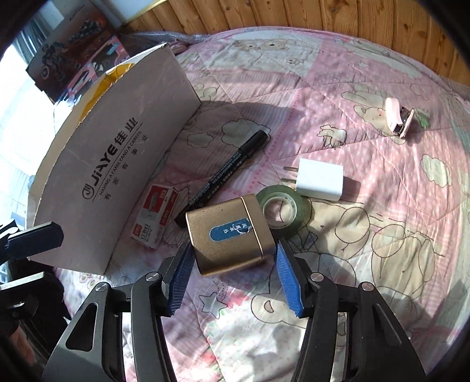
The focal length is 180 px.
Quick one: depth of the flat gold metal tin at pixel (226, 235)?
roughly 11.4cm
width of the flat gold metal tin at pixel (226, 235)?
roughly 5.0cm
